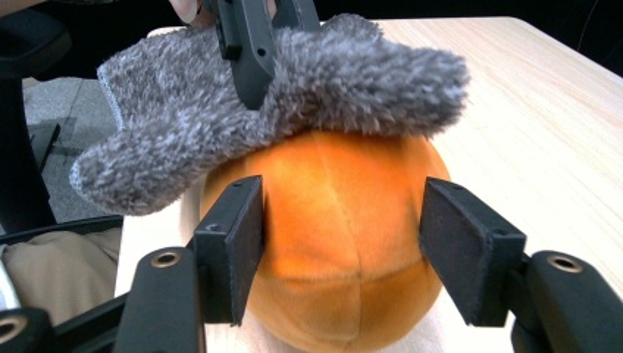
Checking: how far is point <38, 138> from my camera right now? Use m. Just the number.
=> 1.154
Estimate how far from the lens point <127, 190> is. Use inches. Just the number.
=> 4.5
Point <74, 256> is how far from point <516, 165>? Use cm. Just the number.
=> 39.6
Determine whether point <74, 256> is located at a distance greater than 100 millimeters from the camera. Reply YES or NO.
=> YES
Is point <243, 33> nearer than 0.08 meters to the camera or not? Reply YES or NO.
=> NO
